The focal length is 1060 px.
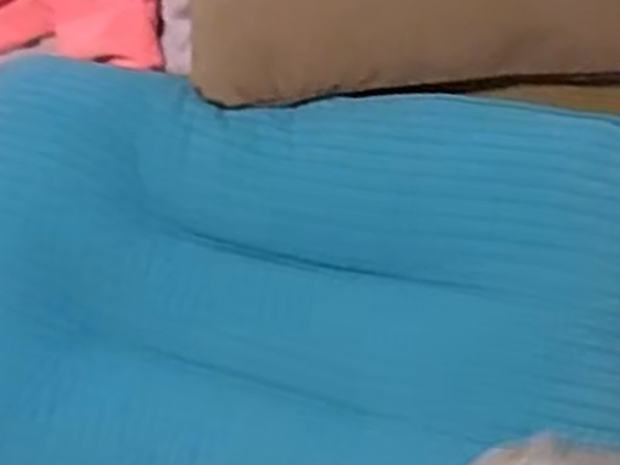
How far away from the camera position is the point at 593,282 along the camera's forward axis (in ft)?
2.668

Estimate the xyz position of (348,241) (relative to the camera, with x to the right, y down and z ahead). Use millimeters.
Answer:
(33, 7, 841)

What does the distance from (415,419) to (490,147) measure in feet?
0.723

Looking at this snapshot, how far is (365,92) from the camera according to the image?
2.902 feet

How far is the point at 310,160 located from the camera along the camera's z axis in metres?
0.856

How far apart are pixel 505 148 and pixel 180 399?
31.2 centimetres

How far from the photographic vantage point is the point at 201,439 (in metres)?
0.818

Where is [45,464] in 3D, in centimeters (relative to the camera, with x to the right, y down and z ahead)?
(-18.3, 16.4, 82.4)

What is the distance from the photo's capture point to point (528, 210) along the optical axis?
2.716 ft

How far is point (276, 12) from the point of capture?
0.901 metres

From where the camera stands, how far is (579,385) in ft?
2.655

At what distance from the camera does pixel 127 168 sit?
2.971ft

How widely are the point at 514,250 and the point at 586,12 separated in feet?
0.671

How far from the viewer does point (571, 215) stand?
820 mm

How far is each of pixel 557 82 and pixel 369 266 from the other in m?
0.237

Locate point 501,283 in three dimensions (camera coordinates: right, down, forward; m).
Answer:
(0.152, 0.041, 0.830)
